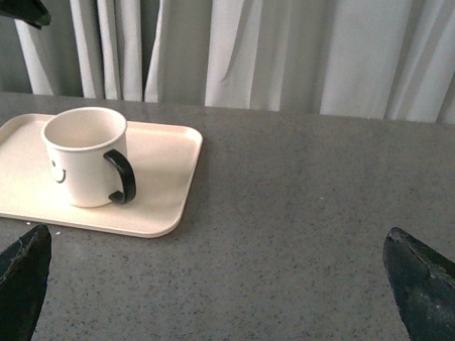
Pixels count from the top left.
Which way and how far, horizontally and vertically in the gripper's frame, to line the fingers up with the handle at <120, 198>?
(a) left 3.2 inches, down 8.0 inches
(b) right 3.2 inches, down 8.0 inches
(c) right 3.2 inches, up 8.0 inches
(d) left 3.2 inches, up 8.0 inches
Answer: a
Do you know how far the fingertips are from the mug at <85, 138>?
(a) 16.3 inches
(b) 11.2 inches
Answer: a
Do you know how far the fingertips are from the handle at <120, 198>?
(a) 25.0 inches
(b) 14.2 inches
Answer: b
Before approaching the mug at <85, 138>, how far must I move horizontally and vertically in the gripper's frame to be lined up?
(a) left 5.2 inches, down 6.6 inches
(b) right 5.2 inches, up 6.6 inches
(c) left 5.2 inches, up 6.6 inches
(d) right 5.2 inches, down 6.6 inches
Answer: a
